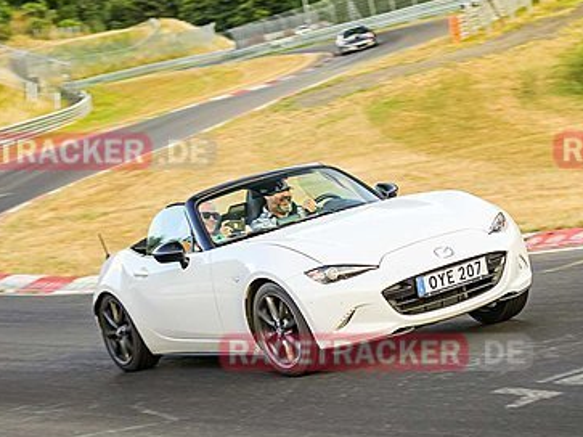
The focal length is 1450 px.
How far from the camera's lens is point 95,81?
77.4m

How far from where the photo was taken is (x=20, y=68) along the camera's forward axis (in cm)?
6146

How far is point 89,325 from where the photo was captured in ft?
48.9

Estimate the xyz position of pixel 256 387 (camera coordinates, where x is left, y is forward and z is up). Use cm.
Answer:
(24, 986, -114)

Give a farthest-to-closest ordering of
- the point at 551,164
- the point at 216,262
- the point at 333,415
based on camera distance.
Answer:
the point at 551,164 → the point at 216,262 → the point at 333,415

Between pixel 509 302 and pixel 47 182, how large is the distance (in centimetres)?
2644

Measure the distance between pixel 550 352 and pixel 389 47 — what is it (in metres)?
49.1

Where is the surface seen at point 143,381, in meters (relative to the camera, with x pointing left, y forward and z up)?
(1.13, 11.26, -1.25)

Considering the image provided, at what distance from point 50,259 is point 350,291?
1396 cm

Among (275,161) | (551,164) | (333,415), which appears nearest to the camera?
(333,415)

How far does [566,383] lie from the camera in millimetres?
8059

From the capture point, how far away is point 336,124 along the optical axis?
35.9 meters

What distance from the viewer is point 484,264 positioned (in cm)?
961

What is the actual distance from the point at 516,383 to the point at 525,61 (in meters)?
31.8

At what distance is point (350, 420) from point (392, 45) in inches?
1986

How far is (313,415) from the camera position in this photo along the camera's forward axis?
8.58m

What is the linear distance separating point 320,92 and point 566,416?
119 feet

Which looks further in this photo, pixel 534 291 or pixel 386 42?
pixel 386 42

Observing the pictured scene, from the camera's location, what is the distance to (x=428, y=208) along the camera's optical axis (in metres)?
10.1

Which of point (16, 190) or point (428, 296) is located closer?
point (428, 296)

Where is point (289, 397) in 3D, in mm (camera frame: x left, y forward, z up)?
(8, 9268, -1136)

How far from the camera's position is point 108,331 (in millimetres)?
12094
